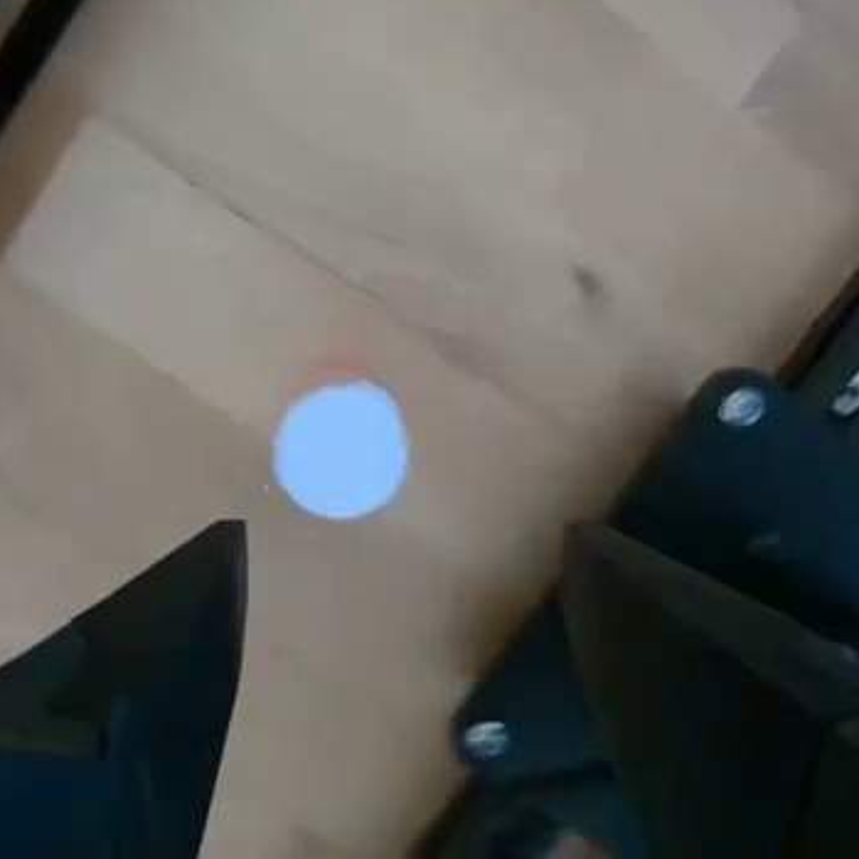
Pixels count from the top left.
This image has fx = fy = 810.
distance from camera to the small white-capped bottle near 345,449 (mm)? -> 159 mm
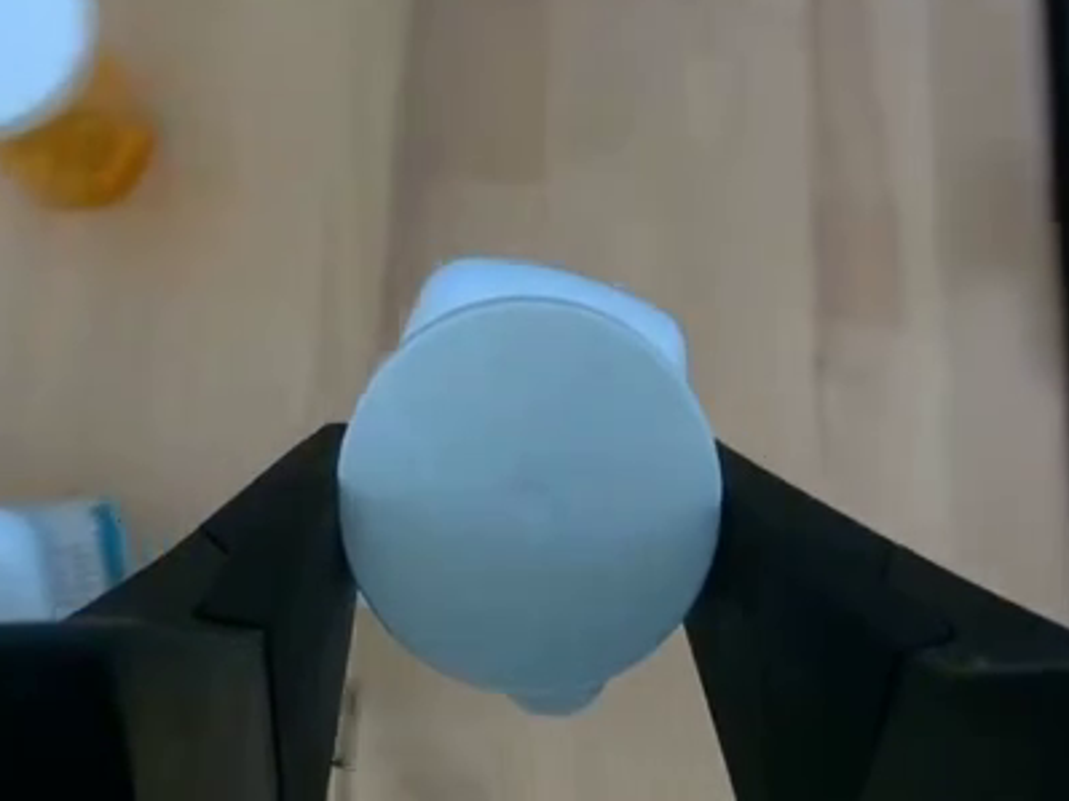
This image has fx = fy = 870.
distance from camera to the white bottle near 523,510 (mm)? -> 87 mm
